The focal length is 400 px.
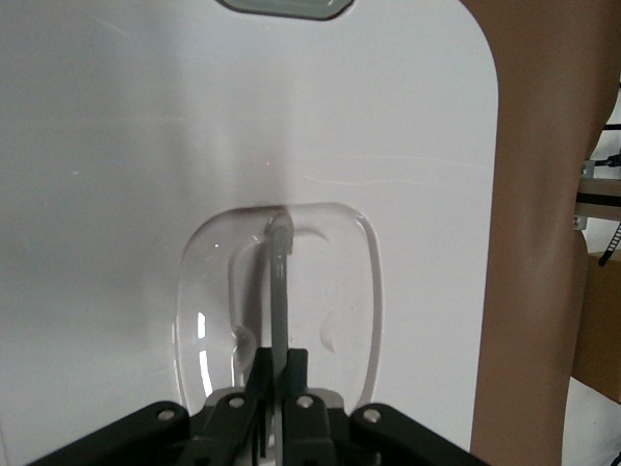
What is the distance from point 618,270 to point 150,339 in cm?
51.3

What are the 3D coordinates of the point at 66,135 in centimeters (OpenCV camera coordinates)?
(-8.9, -3.6, 14.5)

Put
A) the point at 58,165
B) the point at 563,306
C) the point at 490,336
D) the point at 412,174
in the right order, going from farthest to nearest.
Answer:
the point at 563,306 → the point at 490,336 → the point at 412,174 → the point at 58,165

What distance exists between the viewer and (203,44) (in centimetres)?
15.5

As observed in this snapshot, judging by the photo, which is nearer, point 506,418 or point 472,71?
point 472,71

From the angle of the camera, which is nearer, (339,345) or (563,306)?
(339,345)

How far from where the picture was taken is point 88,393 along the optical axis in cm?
16.3

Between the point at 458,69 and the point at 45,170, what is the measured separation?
190 mm

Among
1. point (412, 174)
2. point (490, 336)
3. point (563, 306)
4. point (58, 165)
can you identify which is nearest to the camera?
point (58, 165)

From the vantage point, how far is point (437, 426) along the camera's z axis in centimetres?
23.9

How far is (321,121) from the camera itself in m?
0.175

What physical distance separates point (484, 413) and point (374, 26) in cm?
44.8

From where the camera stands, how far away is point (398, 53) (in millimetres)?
187

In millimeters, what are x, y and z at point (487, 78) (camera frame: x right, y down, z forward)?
(93, -81, 211)

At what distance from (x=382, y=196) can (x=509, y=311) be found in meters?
0.335

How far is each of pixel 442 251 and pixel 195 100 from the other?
141 mm

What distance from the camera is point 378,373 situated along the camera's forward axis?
209 millimetres

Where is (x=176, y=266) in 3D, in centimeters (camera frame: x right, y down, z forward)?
(-5.5, 1.4, 16.4)

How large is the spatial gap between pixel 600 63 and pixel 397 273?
406 mm

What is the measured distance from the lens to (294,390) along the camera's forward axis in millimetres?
128

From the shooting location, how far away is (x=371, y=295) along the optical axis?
0.199 m

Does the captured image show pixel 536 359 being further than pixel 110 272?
Yes

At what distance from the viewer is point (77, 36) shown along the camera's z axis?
0.467 ft
